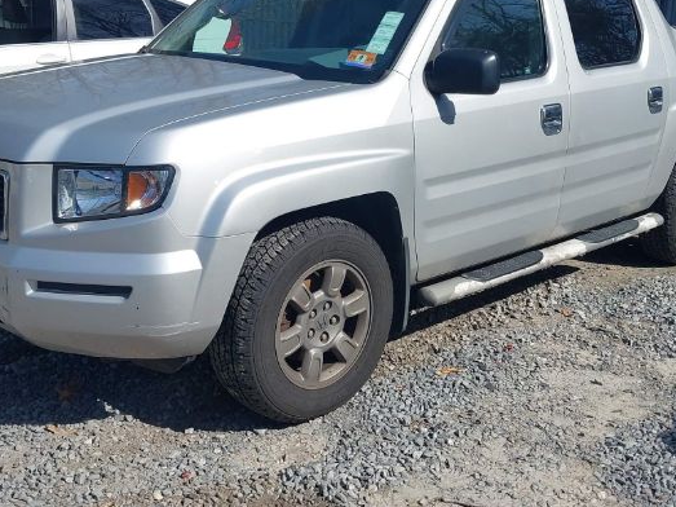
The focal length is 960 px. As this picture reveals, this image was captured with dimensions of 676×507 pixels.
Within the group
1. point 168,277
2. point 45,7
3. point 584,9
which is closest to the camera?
point 168,277

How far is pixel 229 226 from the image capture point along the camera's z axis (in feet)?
11.4

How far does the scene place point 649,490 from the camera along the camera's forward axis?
11.7 feet

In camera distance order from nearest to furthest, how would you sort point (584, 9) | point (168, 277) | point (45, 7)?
1. point (168, 277)
2. point (584, 9)
3. point (45, 7)

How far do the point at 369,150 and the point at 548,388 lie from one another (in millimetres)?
1434

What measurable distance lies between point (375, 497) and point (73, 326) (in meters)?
1.25

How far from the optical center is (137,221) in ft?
11.1

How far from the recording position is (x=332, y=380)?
159 inches

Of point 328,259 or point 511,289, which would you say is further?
point 511,289

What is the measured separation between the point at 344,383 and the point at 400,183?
875 mm

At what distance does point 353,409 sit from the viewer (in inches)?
165

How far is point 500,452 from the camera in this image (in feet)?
12.6

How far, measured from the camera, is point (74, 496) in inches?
138

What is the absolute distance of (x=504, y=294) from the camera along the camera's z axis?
5.66 metres

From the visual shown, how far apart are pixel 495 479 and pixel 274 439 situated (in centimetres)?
90

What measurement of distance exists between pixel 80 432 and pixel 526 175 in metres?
2.34

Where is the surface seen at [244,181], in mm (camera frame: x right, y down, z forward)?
(-341, -264, 3525)

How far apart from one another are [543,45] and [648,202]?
144cm

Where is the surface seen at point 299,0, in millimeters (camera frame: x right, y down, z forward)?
(-192, -1248, 4685)

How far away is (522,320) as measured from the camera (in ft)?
17.3

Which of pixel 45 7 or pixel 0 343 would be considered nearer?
pixel 0 343

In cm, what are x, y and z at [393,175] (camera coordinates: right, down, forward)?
(23, -33, 399)

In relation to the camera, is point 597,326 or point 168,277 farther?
point 597,326
